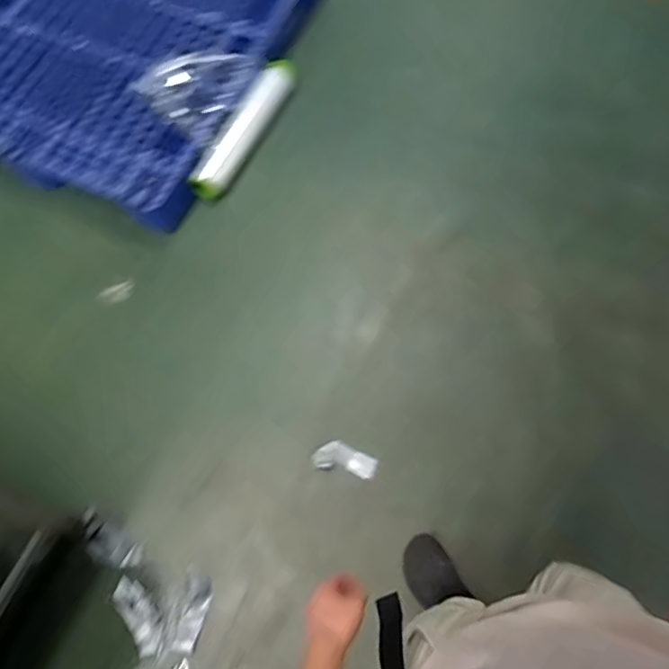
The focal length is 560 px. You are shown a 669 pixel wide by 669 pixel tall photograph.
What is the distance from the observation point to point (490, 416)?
1.654 m

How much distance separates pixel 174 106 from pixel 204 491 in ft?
4.244

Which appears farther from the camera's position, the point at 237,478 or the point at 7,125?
the point at 7,125

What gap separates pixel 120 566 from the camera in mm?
1488

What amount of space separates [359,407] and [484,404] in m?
0.368

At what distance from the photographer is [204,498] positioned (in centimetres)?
157.0

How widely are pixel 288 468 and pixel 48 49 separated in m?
1.800

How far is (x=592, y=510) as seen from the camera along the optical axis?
158.7cm

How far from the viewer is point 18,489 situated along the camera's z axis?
5.314ft

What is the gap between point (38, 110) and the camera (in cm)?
199.1

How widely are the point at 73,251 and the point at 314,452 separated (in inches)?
50.28

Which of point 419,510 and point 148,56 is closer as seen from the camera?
point 419,510

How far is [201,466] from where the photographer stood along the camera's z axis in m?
1.592

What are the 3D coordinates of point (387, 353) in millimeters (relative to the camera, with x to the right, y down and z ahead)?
(157, 58, 1684)

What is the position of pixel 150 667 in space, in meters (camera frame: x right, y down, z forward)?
(-0.454, 0.823, 1.393)

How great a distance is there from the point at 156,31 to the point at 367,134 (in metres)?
0.857

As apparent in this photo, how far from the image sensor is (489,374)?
5.502ft

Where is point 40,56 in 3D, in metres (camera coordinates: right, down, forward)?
(-1.097, -1.037, 2.101)

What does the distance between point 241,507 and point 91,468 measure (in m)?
0.472

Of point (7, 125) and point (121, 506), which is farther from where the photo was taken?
point (7, 125)

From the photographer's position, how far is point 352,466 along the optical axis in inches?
62.64
